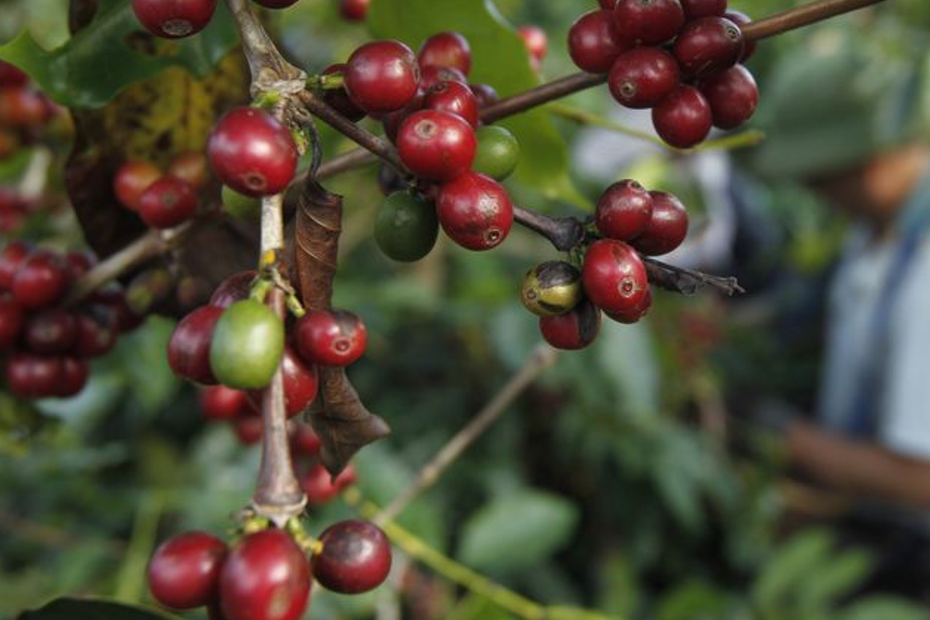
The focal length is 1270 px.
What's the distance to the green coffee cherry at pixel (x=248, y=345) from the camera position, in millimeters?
187

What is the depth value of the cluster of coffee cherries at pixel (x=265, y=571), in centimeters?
18.4

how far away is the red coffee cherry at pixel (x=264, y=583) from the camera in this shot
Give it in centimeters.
18.4

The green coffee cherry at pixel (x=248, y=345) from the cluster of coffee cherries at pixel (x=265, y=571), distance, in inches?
1.3

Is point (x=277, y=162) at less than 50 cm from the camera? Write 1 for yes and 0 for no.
1

